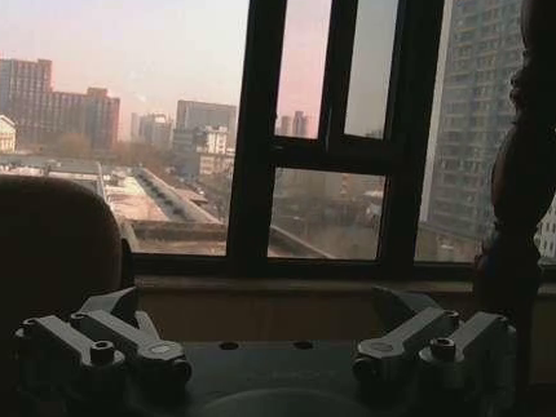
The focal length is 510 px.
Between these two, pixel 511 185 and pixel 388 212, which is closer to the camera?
pixel 511 185

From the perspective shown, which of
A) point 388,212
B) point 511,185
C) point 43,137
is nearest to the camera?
point 511,185

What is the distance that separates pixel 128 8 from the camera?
1.28 metres

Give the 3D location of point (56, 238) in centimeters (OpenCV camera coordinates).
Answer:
(-32.0, 4.3, 71.8)

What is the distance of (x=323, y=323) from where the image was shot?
1.54m

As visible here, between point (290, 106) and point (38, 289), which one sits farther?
point (290, 106)

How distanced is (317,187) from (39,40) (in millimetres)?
883

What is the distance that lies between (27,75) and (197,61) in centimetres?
44.2

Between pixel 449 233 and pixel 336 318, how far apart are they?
0.52 m

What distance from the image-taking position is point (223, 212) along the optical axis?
1.48m

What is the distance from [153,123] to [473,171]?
3.575 feet

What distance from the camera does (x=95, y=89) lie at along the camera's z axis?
1285mm

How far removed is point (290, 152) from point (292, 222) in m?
0.21

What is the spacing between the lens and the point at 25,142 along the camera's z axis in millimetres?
1235

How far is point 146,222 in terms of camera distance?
4.569 ft

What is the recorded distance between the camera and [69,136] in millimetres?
1277

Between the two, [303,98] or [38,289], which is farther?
[303,98]

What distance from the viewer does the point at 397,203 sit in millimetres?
1682

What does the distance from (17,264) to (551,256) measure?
1884mm

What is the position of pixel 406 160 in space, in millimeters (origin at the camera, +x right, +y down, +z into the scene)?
(407, -154, 1674)

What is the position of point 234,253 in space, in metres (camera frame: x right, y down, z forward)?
(-0.127, 0.131, 1.495)

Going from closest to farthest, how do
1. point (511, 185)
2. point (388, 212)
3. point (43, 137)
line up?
point (511, 185), point (43, 137), point (388, 212)

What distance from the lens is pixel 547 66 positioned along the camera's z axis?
56.4 cm
